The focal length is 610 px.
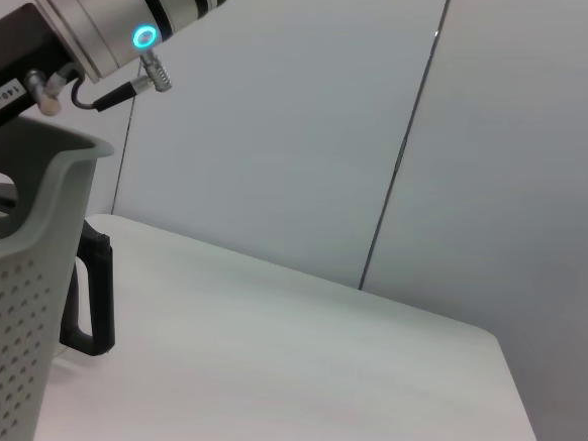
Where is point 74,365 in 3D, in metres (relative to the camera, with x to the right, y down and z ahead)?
(-0.171, 0.113, 0.476)

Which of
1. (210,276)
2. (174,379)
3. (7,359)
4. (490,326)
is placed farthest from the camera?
(490,326)

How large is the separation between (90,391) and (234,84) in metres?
0.524

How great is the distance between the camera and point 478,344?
0.773 meters

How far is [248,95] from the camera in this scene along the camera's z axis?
86.1cm

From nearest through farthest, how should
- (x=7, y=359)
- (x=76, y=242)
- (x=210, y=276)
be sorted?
(x=7, y=359) < (x=76, y=242) < (x=210, y=276)

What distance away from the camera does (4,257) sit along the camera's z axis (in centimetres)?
24.7

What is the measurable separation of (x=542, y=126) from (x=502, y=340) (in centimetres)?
29.3

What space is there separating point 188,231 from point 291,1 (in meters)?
0.353

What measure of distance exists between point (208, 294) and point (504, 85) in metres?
0.462

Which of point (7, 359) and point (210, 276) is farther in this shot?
point (210, 276)

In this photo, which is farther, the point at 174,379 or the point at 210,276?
the point at 210,276

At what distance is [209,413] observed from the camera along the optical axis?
18.17 inches

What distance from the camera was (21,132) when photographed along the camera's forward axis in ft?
1.165

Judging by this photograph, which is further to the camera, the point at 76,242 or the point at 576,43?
the point at 576,43

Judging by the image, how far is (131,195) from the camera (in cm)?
91.1

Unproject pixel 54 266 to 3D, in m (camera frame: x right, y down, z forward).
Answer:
(-0.120, 0.023, 0.308)

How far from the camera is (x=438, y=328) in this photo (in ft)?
2.587

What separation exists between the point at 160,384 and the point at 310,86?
497 millimetres

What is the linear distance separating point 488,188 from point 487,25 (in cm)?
20.8

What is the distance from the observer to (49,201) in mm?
271

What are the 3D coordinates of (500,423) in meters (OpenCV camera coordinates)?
(0.191, 0.189, 0.580)

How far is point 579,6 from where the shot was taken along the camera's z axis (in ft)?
2.560
